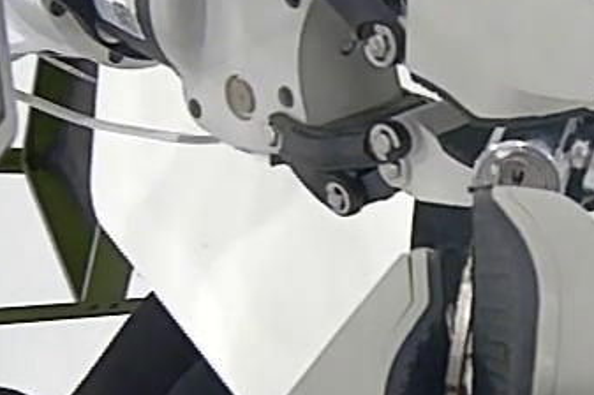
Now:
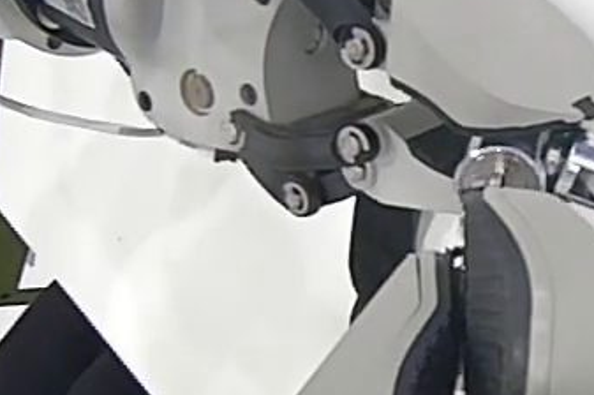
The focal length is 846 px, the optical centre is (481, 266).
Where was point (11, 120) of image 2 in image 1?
[100, 137]
